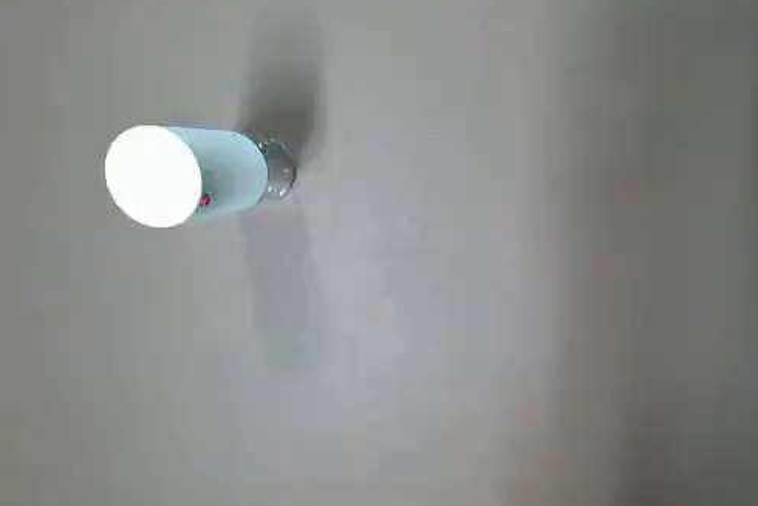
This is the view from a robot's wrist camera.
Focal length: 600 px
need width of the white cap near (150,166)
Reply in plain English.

The real-world width of the white cap near (150,166) is close to 59 millimetres.

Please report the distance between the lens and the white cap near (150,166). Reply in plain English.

Seen from the camera, the white cap near (150,166) lies at a depth of 356 millimetres.

